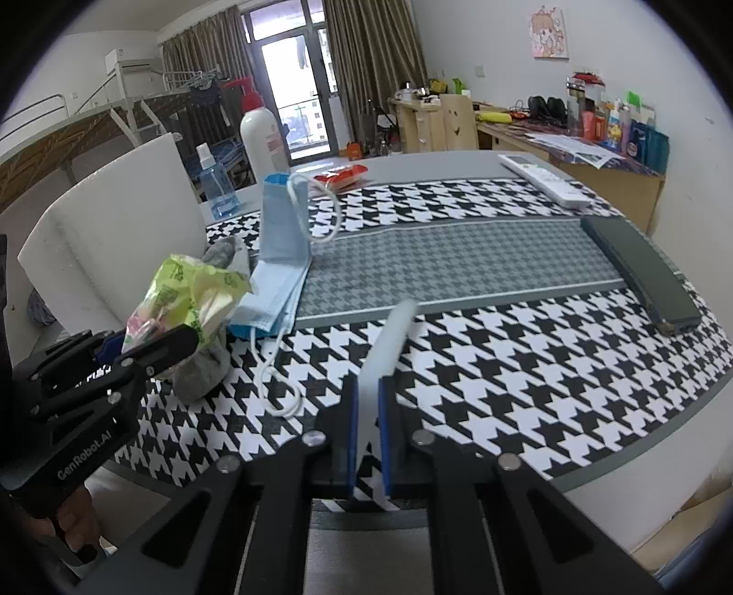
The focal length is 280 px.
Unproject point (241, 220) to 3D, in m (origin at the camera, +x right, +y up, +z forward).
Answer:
(-0.182, 0.131, 0.361)

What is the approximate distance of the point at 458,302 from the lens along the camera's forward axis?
0.182 meters

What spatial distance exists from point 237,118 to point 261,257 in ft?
12.022

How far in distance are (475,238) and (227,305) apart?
0.681 ft

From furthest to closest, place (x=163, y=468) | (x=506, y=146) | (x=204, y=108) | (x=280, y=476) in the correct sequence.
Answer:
1. (x=204, y=108)
2. (x=506, y=146)
3. (x=163, y=468)
4. (x=280, y=476)

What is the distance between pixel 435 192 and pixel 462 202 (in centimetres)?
4.5

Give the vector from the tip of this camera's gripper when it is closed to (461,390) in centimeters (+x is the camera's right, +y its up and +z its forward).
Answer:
(4.8, -0.5, 0.9)

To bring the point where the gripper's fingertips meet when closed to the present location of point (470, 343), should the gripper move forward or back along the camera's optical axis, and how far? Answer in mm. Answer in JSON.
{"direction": "forward", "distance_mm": 28}

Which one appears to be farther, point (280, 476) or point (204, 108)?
point (204, 108)

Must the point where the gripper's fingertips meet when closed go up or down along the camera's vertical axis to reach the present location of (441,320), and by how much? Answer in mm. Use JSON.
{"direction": "up", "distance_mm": 31}

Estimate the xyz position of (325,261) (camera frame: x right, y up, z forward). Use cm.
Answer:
(-3.7, 4.4, 24.1)

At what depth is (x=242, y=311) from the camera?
0.187 meters

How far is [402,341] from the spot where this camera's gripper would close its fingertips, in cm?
3.5

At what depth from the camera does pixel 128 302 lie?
17.6 centimetres

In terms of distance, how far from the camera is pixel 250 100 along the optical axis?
0.872 feet

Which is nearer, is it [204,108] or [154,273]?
[154,273]

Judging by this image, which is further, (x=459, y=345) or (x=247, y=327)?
(x=247, y=327)

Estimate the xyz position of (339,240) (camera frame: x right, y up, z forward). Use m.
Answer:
(-0.027, 0.068, 0.263)

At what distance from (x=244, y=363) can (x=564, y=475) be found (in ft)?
0.653

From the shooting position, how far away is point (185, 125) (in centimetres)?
265.5

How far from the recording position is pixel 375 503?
104mm

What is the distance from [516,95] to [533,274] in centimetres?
175.6

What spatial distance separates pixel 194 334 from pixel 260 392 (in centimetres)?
5.1

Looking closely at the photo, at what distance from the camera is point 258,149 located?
29.9 cm

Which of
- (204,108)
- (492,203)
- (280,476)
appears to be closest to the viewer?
(280,476)

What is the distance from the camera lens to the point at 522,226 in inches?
9.47

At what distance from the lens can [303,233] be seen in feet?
0.693
